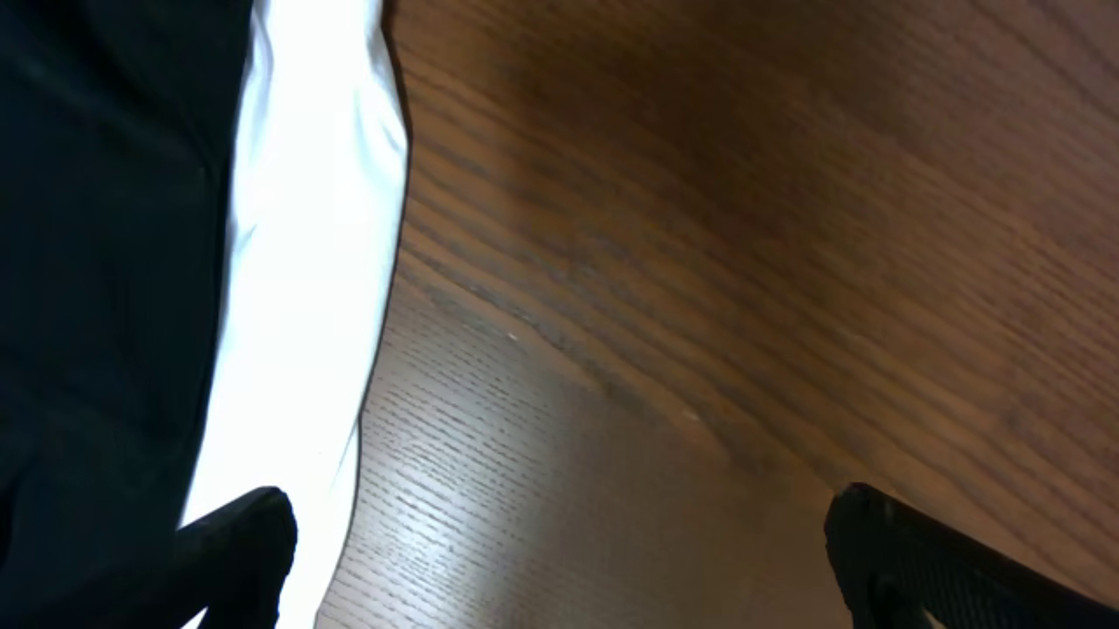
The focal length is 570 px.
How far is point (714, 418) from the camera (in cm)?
23.4
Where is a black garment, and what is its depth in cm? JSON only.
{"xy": [88, 262], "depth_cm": 20.2}
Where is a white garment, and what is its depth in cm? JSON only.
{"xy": [306, 262], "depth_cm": 21.3}
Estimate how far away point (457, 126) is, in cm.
21.6
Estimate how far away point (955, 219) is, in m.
0.224
